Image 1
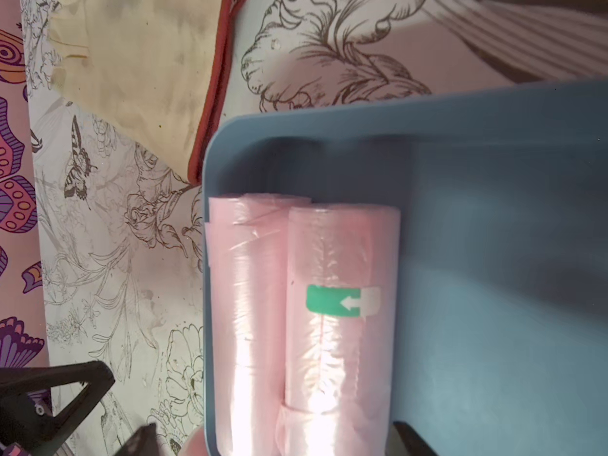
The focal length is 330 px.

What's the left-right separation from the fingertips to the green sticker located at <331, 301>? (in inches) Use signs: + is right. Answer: 0.8
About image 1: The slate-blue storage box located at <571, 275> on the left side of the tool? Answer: no
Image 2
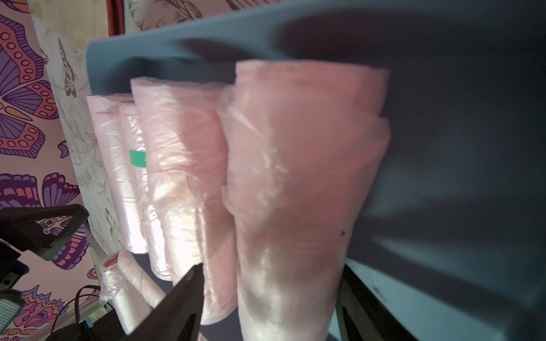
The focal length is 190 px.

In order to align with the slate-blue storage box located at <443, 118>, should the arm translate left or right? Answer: right
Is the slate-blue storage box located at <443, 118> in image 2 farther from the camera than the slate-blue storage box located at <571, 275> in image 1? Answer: no
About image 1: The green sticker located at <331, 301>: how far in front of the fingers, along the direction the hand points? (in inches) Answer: 1.6
